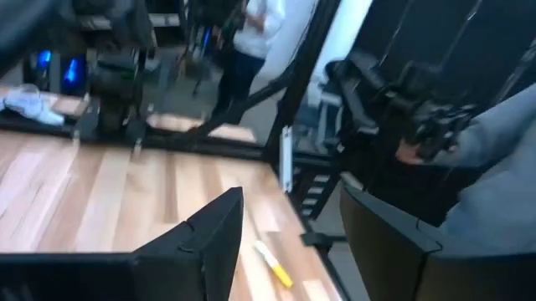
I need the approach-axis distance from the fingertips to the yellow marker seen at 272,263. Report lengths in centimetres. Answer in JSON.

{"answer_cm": 23.2}

